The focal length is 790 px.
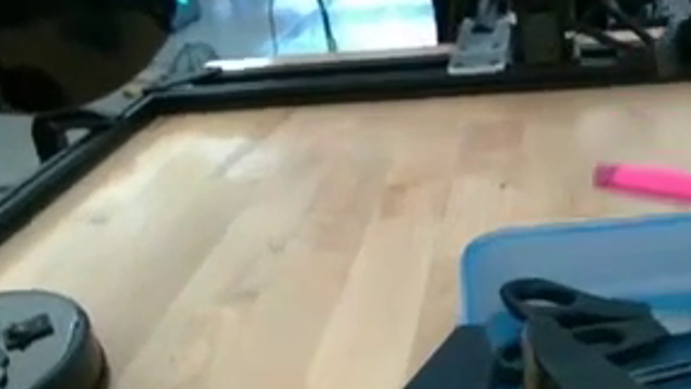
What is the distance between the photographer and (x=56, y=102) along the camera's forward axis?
0.418m

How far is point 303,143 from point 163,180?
116 mm

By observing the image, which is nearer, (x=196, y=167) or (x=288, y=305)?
(x=288, y=305)

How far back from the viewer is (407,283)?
434 millimetres

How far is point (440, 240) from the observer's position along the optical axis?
0.474 meters

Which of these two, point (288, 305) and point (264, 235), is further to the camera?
point (264, 235)

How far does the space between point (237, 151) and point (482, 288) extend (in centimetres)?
33.4

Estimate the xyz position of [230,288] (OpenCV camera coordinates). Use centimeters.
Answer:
(-6.5, 5.5, 46.1)

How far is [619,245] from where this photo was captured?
0.378m

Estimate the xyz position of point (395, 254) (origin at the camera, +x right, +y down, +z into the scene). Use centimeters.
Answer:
(3.0, 3.6, 46.5)

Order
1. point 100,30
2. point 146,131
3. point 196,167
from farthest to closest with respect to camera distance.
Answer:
point 146,131 → point 196,167 → point 100,30

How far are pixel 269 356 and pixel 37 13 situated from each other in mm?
200

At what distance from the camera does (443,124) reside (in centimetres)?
65.3

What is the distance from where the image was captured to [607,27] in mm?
710

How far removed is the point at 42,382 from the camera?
0.355 meters

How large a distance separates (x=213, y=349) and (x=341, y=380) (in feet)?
0.256

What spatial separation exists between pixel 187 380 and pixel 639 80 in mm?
475

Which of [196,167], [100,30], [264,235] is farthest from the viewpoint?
[196,167]

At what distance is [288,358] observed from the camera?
38.9 centimetres

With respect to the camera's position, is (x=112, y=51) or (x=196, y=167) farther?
(x=196, y=167)

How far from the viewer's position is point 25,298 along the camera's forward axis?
0.423 metres

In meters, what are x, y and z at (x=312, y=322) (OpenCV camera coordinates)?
(-0.016, 0.068, 0.415)

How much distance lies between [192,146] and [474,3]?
46.9cm
